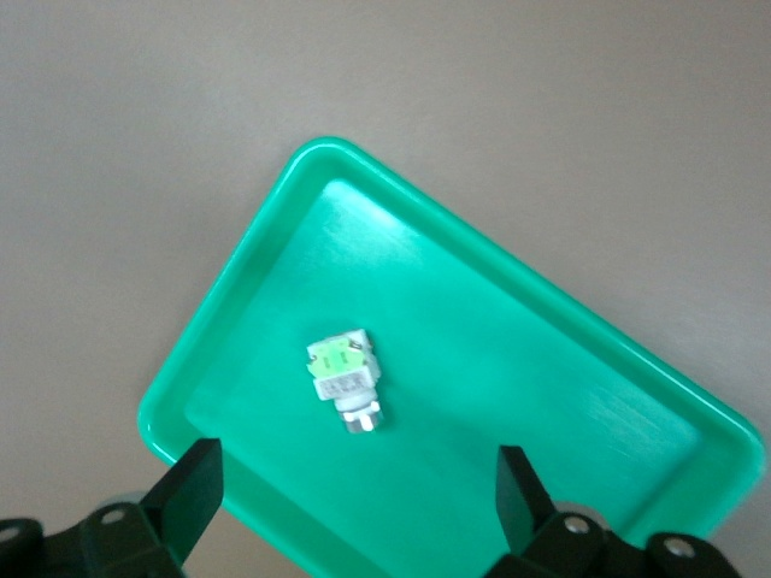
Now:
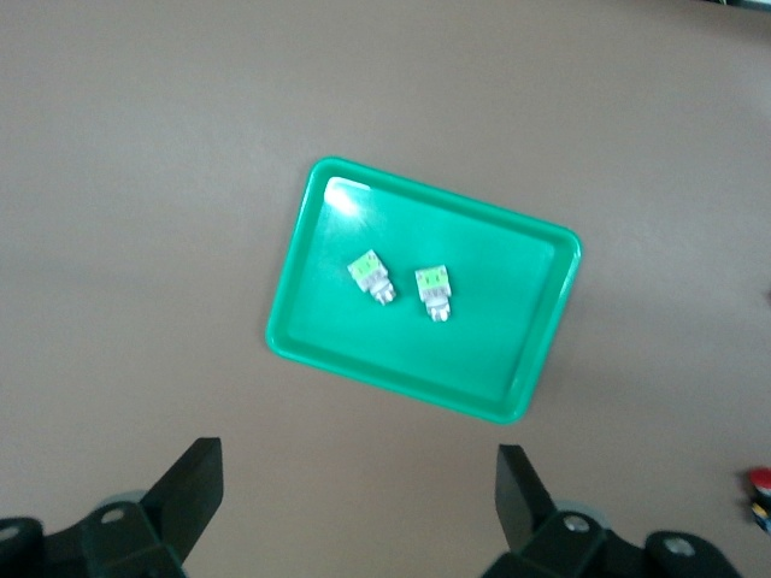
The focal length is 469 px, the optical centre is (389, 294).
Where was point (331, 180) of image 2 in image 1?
[334, 182]
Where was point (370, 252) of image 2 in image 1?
[357, 334]
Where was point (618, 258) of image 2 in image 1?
out of view
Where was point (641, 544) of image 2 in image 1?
on the gripper
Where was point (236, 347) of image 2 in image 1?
[98, 404]
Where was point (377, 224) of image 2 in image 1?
[389, 285]
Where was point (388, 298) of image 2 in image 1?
[364, 425]
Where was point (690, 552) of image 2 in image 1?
on the gripper
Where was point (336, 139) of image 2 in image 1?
[365, 111]
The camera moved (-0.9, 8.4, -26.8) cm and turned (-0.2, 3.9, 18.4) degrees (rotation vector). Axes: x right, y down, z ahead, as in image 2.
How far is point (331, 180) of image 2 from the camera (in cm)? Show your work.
Match in image 1: (334, 182)
Lens distortion: small
Corrected for the turn = (334, 182) rotated by (0.2, -3.9, -18.4) degrees = (268, 207)
Parallax in x = 268 - 331 = -63 px
Pixels from centre = 268 - 389 = -121 px
Depth = (focal length × move right - pixels from centre × move ahead) / parallax = (469 × (-0.9) - (-121) × (-26.8)) / (-63) = (-422.1 - 3242.8) / (-63) = -3664.9 / (-63) = 58.2 cm
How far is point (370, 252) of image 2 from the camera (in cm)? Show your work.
Match in image 1: (357, 334)
Lens distortion: small
Corrected for the turn = (357, 334) rotated by (0.2, -3.9, -18.4) degrees = (339, 346)
Parallax in y = 346 - 252 = 94 px
Pixels from centre = 346 - 294 = 52 px
Depth = (focal length × move down - pixels from centre × move ahead) / parallax = (469 × 8.4 - 52 × (-26.8)) / 94 = (3939.6 - (-1393.6)) / 94 = 5333.2 / 94 = 56.7 cm
